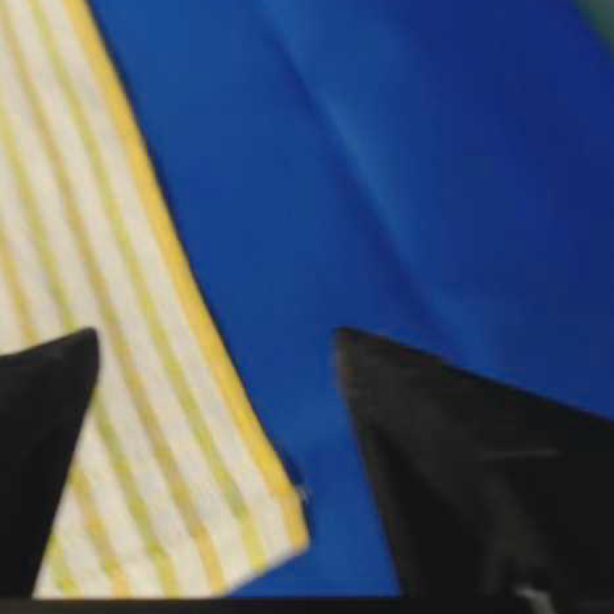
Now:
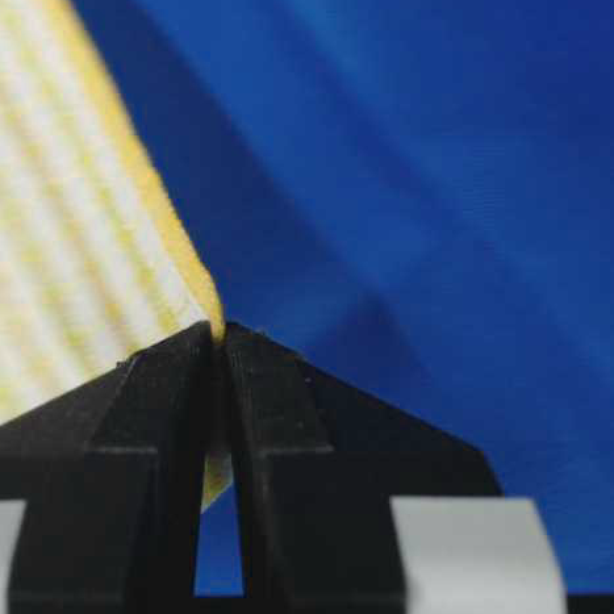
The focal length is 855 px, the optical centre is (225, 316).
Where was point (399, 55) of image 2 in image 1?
[426, 227]
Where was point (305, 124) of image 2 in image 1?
[345, 271]
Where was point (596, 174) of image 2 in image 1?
[572, 346]
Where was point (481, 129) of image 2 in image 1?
[485, 296]
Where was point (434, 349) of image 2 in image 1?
hidden
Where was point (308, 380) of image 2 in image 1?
on the gripper
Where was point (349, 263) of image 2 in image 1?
hidden
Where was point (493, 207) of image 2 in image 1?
[487, 361]
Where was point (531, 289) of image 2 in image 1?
hidden
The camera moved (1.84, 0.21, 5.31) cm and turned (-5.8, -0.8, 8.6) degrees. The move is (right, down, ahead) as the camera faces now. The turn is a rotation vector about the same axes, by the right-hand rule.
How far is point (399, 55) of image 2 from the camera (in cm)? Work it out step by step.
Match in image 1: (426, 227)
Lens distortion: small
Without the rotation = (426, 227) rotated by (5.8, 0.8, -8.6) degrees = (420, 107)
Shift in y = 107 − 55 = 52 px
Pixels from centre = 107 − 316 = -209 px
Depth = (focal length × move down − pixels from centre × move ahead) ÷ shift = (855 × 0.21 − (-209) × 5.31) ÷ 52 = (179.55 − (-1109.79)) ÷ 52 = 1289.34 ÷ 52 = 24.8 cm
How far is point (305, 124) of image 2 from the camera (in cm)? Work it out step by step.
Match in image 1: (345, 271)
Lens distortion: small
Without the rotation = (345, 271) rotated by (5.8, 0.8, -8.6) degrees = (344, 165)
Shift in y = 165 − 124 = 41 px
Pixels from centre = 165 − 316 = -151 px
Depth = (focal length × move down − pixels from centre × move ahead) ÷ shift = (855 × 0.21 − (-151) × 5.31) ÷ 41 = (179.55 − (-801.81)) ÷ 41 = 981.36 ÷ 41 = 23.9 cm
